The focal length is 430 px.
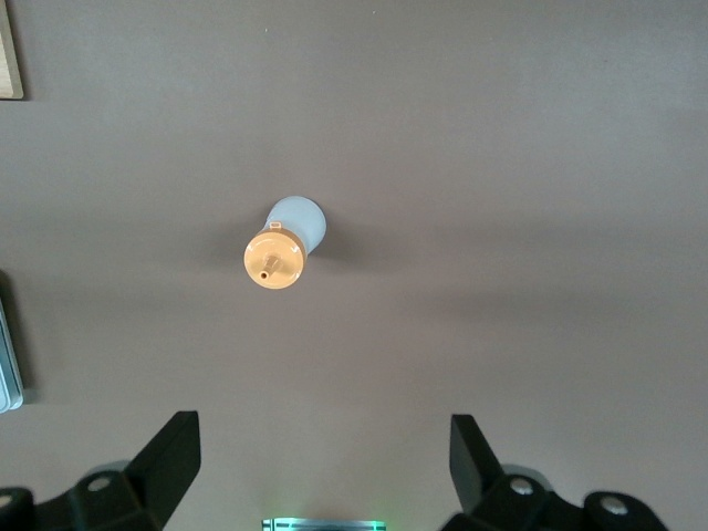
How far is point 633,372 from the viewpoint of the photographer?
0.593m

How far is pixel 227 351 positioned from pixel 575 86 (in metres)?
0.542

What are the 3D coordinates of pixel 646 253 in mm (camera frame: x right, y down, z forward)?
(369, -17, 541)

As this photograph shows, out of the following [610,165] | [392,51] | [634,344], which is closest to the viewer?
[392,51]

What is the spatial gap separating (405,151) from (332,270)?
0.565 feet

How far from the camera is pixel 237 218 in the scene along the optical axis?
0.528 meters

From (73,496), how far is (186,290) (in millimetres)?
482

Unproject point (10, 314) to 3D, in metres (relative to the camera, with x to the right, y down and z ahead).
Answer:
(-0.464, 0.063, 0.568)

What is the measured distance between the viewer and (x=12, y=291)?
1.830 ft

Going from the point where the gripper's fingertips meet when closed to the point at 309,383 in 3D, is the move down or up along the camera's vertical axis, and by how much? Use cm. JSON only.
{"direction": "down", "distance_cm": 10.2}

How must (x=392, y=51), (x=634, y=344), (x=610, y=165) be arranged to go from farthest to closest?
1. (x=634, y=344)
2. (x=610, y=165)
3. (x=392, y=51)

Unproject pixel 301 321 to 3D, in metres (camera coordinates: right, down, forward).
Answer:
(-0.074, 0.072, 0.570)

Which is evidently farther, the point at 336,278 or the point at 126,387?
the point at 126,387

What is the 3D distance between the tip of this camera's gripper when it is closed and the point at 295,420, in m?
0.488

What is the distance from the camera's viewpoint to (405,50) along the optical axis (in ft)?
1.540

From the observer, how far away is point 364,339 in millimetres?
578

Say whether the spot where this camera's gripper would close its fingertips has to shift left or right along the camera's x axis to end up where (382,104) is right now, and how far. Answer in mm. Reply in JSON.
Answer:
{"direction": "right", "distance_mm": 40}

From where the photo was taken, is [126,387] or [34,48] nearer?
[34,48]

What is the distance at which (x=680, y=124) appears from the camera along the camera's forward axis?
493mm

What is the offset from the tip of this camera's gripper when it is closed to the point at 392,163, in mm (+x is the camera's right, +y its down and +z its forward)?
(53, -183, 343)

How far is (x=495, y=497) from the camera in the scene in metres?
0.101

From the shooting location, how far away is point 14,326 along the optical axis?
0.573 metres

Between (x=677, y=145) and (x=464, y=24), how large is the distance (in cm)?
29.0

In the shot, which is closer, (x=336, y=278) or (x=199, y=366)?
(x=336, y=278)

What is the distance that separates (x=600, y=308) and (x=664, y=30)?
328 mm

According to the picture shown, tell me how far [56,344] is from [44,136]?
10.88 inches

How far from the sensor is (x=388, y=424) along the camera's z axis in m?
0.620
